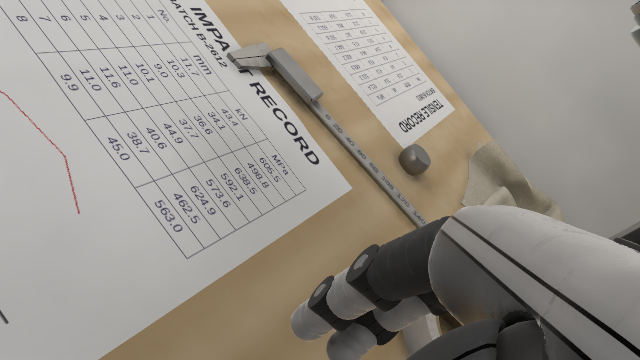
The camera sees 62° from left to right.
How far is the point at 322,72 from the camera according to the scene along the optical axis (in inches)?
19.33

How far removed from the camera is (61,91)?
273 mm

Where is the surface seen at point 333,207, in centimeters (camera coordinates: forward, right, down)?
(37.5, 0.9, 1.9)

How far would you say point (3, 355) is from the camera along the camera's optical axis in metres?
0.187

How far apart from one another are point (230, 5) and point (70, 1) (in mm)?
155

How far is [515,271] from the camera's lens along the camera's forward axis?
9.3 centimetres

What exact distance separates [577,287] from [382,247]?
0.304 ft

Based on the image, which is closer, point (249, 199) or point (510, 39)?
point (249, 199)

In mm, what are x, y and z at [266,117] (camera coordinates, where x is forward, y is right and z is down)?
(383, -38, -45)

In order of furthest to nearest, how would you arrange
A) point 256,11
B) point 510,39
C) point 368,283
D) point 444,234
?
point 510,39
point 256,11
point 368,283
point 444,234

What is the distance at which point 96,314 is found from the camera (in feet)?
0.712

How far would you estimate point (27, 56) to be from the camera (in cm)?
27.1

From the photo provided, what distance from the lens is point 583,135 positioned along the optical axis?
717 mm

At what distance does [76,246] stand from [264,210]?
0.119 meters

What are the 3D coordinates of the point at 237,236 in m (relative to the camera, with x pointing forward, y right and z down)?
(0.296, -0.045, 0.031)

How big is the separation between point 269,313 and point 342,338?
0.280 ft

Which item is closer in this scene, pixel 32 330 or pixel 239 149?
pixel 32 330

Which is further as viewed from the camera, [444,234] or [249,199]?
[249,199]

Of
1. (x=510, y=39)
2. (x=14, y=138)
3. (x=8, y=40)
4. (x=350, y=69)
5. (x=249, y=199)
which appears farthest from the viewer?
(x=510, y=39)

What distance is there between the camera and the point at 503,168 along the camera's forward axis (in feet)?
2.005

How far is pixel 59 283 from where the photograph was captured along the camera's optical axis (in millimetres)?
215

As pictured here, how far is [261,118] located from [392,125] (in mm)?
185

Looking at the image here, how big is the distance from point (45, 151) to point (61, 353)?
95mm
